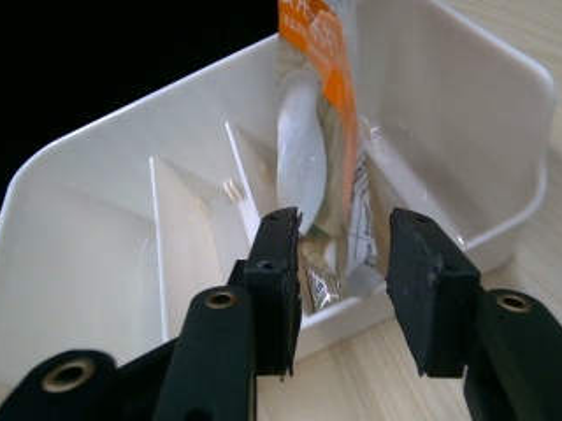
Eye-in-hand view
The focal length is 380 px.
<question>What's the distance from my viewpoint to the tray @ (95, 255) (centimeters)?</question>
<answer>23.5</answer>
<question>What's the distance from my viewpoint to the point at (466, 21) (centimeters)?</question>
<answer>15.8</answer>
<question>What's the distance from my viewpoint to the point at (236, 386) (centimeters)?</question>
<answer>5.2</answer>
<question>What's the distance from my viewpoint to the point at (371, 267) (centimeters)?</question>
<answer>15.0</answer>
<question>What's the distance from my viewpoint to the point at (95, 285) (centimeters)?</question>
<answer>22.3</answer>
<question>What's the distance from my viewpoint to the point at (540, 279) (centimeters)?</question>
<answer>17.3</answer>
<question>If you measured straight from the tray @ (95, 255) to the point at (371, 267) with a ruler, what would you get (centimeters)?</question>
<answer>16.9</answer>
